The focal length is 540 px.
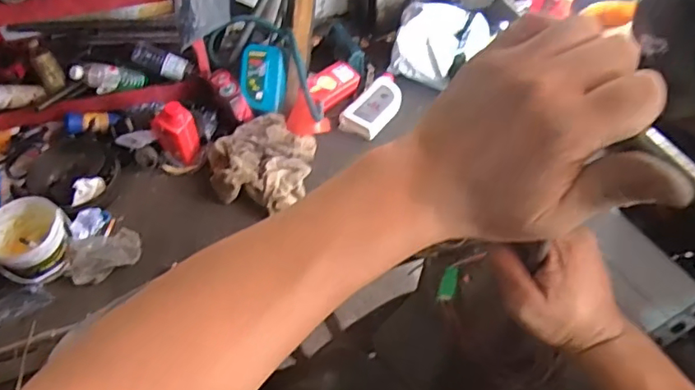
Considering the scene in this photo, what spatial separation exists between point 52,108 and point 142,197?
1.139 feet

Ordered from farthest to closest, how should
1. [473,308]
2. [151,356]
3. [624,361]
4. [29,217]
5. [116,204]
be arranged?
[116,204] > [29,217] > [473,308] > [624,361] > [151,356]

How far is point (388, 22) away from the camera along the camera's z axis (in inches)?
70.57

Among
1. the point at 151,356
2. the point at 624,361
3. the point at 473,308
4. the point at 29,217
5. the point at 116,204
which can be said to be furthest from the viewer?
the point at 116,204

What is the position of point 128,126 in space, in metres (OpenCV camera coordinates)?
(-0.575, -0.182, 1.363)

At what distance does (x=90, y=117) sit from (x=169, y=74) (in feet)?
0.81

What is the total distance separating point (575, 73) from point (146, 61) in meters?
1.43

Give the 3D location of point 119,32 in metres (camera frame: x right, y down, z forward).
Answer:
(-0.693, -0.495, 1.566)

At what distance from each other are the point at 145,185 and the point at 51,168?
0.857ft

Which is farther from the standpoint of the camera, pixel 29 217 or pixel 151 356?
pixel 29 217

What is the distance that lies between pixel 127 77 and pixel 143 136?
0.649ft

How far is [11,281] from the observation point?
122.8 centimetres

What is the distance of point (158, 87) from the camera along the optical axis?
1.49 metres

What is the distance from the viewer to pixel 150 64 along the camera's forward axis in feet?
4.87

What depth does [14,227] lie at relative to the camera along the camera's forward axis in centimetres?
119.1

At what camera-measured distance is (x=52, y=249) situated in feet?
3.85

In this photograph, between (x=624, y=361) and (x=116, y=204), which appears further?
(x=116, y=204)

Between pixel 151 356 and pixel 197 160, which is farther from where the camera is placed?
pixel 197 160

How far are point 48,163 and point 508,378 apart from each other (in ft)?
4.38

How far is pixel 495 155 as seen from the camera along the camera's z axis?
0.25m

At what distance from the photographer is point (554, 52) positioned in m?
0.26

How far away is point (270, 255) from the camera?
0.26 meters

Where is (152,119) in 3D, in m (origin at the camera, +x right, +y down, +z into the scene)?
(-0.511, -0.199, 1.363)
